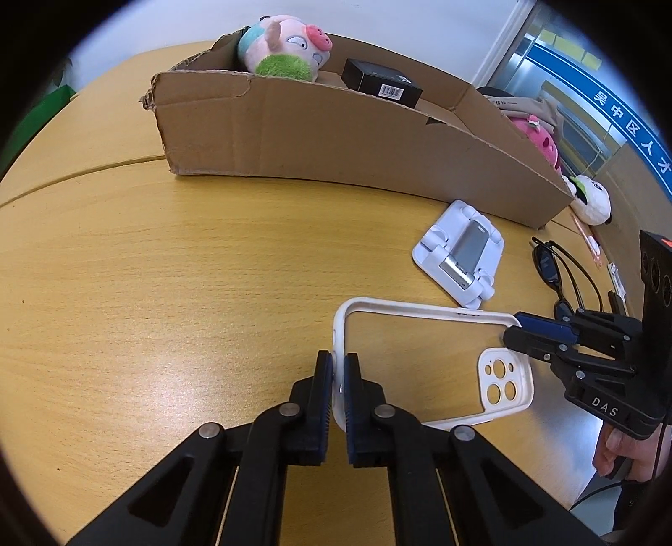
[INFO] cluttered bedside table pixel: not found
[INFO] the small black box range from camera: 27 cm
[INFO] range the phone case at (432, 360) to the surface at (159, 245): 18 cm
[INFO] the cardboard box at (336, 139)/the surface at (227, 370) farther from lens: the cardboard box at (336, 139)
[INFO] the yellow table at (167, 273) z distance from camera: 13 cm
